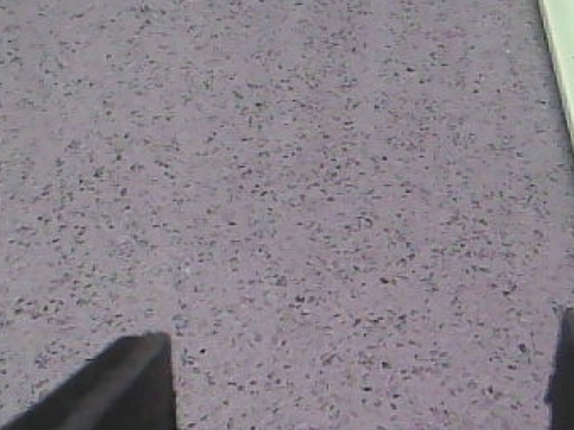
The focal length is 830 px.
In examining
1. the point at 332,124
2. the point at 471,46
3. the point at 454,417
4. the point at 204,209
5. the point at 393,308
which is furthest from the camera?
the point at 471,46

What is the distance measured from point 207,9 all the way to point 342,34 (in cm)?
6.4

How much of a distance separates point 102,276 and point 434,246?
118 millimetres

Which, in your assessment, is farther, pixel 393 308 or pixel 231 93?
pixel 231 93

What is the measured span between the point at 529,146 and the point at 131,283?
170mm

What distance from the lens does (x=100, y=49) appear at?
14.41 inches

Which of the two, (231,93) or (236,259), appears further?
(231,93)

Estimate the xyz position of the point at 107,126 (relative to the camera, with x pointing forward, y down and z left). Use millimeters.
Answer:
(336, -35, 71)

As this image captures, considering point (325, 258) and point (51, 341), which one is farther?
point (325, 258)

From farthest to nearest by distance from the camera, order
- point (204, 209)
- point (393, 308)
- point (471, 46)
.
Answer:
point (471, 46) → point (204, 209) → point (393, 308)

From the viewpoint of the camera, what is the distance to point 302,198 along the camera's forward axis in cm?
31.6

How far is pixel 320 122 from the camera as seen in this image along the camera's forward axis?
34.3 centimetres

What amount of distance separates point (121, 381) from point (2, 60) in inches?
11.30

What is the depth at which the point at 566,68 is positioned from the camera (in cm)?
35.6

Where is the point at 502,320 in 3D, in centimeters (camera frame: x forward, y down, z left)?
(28.4, 3.7, -7.5)

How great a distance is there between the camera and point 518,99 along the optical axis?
35.8 centimetres

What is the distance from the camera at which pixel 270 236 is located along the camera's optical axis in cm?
30.4

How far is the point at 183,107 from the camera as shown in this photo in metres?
0.34

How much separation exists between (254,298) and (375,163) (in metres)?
0.08

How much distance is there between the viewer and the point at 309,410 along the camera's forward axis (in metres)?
0.26

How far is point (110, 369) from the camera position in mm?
106

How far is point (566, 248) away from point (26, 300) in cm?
19.2

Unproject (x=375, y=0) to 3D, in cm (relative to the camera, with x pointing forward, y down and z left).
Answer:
(39.8, -10.4, -4.3)
